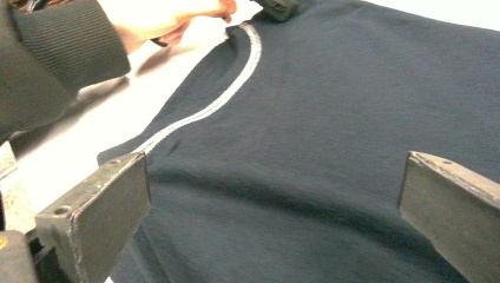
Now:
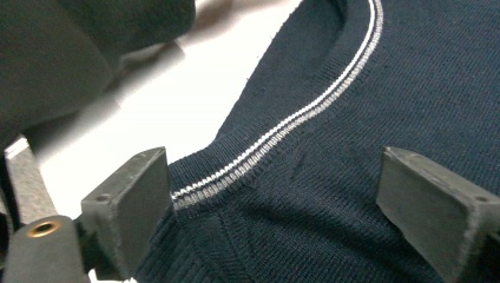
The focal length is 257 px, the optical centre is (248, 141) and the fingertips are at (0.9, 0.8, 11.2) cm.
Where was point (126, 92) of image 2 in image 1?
[87, 111]
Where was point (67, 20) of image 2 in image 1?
[40, 67]
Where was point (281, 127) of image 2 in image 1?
[171, 128]
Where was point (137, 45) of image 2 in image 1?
[89, 81]
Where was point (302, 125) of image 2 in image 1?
[184, 127]
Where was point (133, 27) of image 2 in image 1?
[85, 70]
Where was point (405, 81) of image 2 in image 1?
[261, 99]
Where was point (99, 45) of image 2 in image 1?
[61, 82]
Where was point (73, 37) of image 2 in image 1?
[44, 77]
